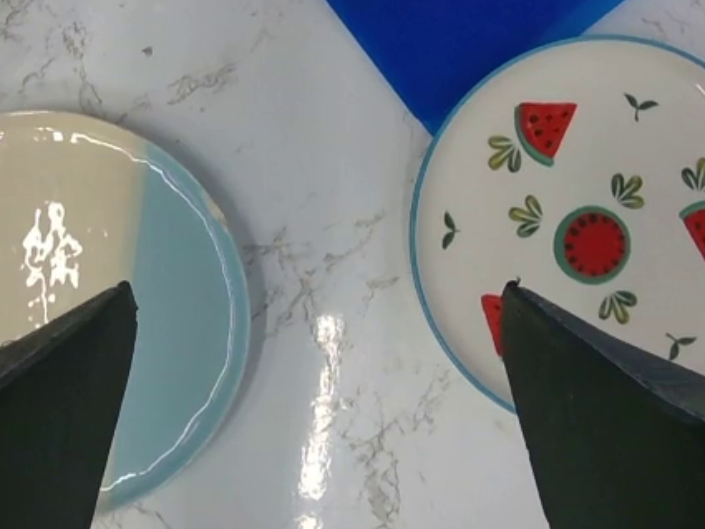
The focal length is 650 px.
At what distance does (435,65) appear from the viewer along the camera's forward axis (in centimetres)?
33.9

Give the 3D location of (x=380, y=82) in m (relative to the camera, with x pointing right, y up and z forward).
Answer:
(0.015, 0.097, 0.341)

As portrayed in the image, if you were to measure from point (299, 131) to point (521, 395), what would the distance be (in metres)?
0.231

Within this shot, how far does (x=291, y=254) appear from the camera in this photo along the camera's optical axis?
0.343 meters

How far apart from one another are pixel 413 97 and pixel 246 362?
0.164m

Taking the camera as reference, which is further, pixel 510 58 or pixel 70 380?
pixel 510 58

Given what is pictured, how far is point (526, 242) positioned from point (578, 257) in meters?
0.029

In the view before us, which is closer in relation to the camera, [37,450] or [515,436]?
[37,450]

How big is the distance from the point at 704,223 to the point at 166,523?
1.076 ft

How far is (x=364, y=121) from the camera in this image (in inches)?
13.44

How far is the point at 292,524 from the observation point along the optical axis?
354mm

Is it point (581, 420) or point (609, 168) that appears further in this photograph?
point (609, 168)

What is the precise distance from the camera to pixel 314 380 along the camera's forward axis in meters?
0.349

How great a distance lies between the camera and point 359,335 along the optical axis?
35.0 cm

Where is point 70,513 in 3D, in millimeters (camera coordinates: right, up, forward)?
(-49, -43, 113)

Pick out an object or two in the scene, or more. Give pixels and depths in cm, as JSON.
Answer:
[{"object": "blue-and-cream plate", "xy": [29, 277], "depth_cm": 33.1}]

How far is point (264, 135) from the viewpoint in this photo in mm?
337

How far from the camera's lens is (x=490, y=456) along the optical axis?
1.187ft
